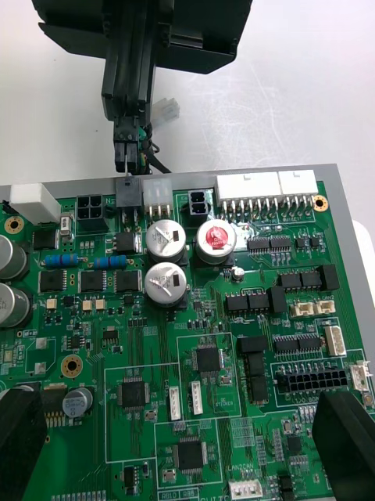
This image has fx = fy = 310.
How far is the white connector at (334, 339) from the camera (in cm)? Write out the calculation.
True size ≈ 1.2 cm
Edge pixels: (332, 326), (338, 355)
Apparent size = sqrt((338 - 332)^2 + (355 - 326)^2) = 30 px
Distance = focal length * true size / apparent size = 310 * 1.2 / 30 = 12.4 cm
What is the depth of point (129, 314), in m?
0.141
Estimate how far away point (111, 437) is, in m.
0.126
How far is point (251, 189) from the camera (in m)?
0.149
